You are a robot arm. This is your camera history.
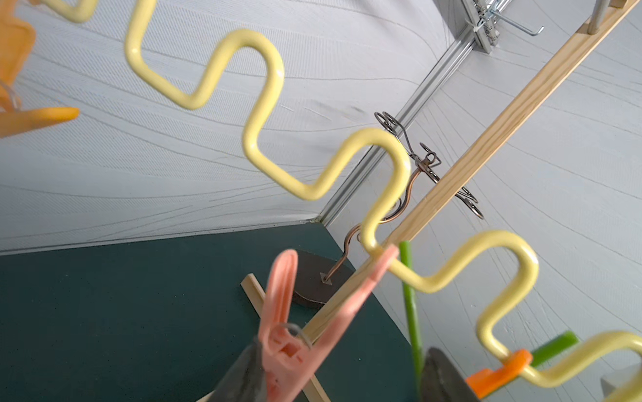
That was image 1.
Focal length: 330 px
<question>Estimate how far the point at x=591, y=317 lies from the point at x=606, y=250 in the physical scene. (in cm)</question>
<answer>12.0</answer>
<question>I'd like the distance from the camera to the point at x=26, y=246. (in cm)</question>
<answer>42.5</answer>
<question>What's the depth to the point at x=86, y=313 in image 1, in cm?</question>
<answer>40.4</answer>
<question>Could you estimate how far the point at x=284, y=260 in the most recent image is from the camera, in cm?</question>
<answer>11.5</answer>
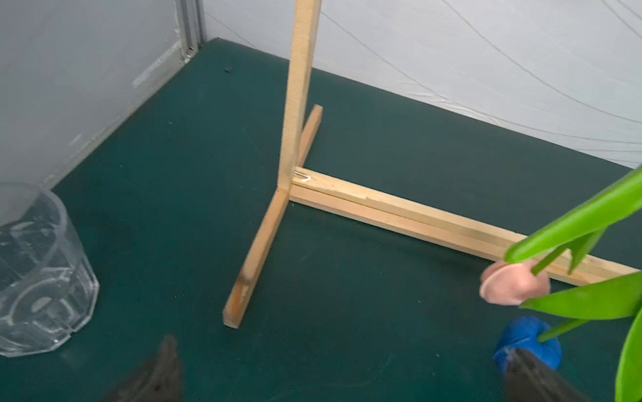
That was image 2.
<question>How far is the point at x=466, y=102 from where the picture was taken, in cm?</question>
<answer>50.8</answer>
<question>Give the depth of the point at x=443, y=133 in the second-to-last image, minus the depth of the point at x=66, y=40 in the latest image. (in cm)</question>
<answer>37.4</answer>
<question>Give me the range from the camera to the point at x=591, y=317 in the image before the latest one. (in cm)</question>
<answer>58.1</answer>
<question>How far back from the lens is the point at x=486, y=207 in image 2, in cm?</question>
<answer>38.7</answer>
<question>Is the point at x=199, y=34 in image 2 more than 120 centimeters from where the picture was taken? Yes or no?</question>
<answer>No</answer>
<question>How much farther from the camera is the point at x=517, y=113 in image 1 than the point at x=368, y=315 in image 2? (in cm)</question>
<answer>4.6</answer>
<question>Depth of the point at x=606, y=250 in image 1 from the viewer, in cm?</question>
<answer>56.5</answer>
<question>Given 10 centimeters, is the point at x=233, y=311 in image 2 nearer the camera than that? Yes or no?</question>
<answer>No</answer>
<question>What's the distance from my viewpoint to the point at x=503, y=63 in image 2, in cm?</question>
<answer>45.4</answer>
